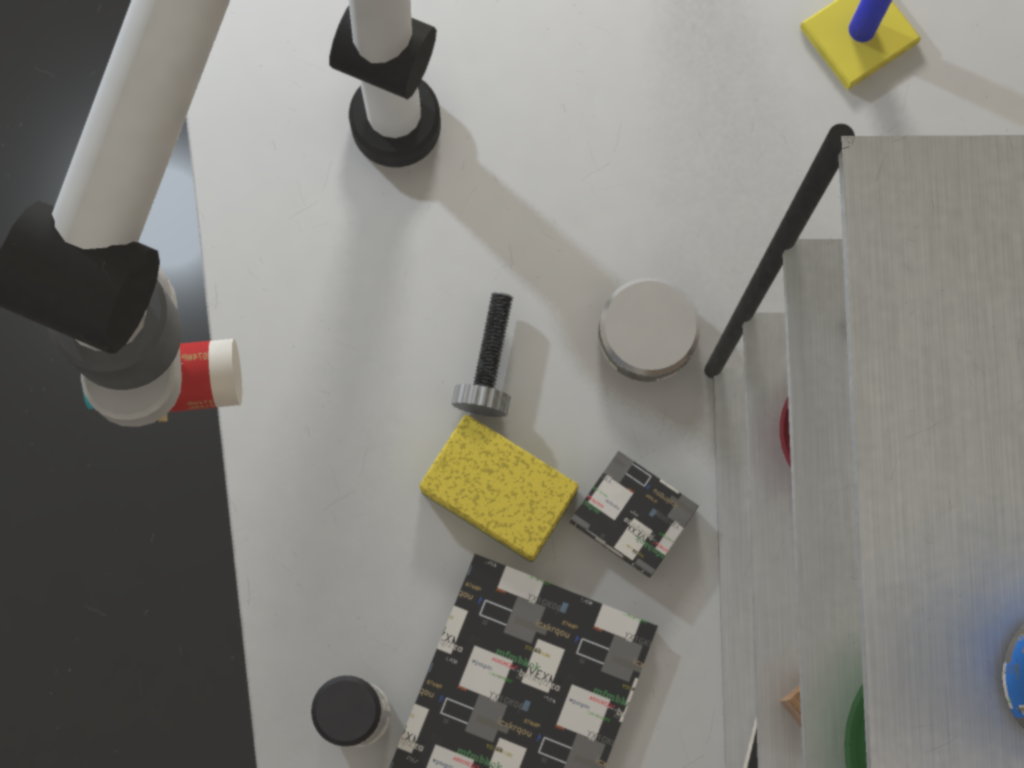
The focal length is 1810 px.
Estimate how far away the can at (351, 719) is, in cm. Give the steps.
Actual span ≈ 5.3 cm
Endpoints: (351, 675), (351, 746)
Span in pixels = 746 - 675 = 71 px
Distance from the camera = focal length × actual span / span in pixels = 1810 × 5.3 / 71 = 135.1 cm
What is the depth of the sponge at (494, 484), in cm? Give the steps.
Actual span ≈ 11.3 cm
Endpoints: (441, 451), (556, 524)
Span in pixels = √((556 - 441)² + (524 - 451)²) = 136 px
Distance from the camera = focal length × actual span / span in pixels = 1810 × 11.3 / 136 = 150.4 cm
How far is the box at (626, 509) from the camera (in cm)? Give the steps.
Actual span ≈ 8.2 cm
Endpoints: (593, 486), (674, 542)
Span in pixels = √((674 - 593)² + (542 - 486)²) = 98 px
Distance from the camera = focal length × actual span / span in pixels = 1810 × 8.2 / 98 = 151.4 cm
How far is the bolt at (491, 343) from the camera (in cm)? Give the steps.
Actual span ≈ 10.7 cm
Endpoints: (478, 414), (502, 292)
Span in pixels = √((502 - 478)² + (414 - 292)²) = 124 px
Distance from the camera = focal length × actual span / span in pixels = 1810 × 10.7 / 124 = 156.2 cm
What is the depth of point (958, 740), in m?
0.898
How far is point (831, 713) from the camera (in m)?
1.095
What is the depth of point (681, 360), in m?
1.518
